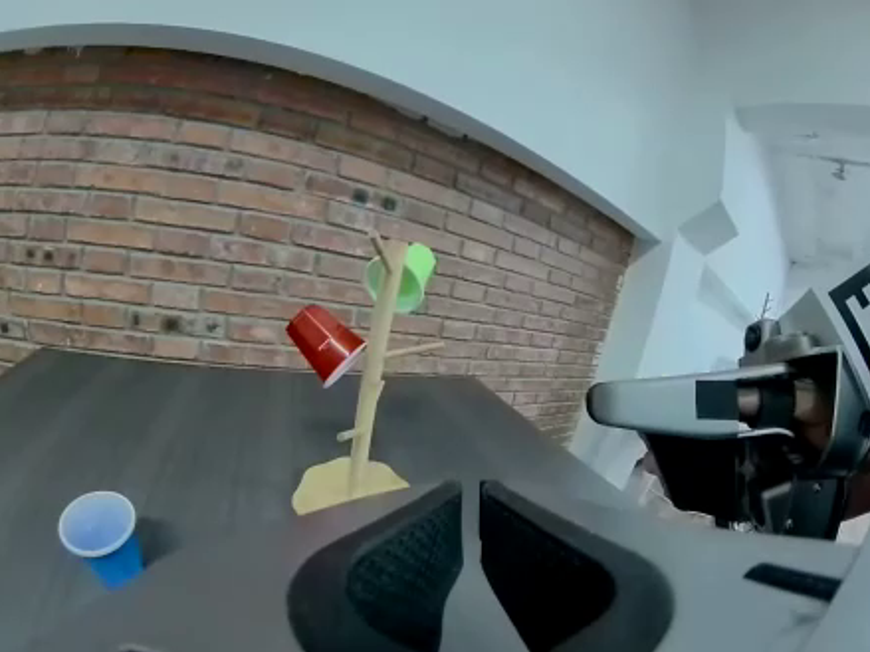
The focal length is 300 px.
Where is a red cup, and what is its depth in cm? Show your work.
Position in the image: (326, 343)
Endpoints: (306, 357), (341, 322)
Size in pixels = √((341 − 306)² + (357 − 322)²) = 49 px
Physical size ≈ 5.4 cm
Depth = focal length × physical size ÷ size in pixels = 300 × 5.4 ÷ 49 = 33.1 cm
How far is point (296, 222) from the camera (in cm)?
60.8
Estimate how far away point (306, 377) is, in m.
0.680
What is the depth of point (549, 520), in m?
0.073
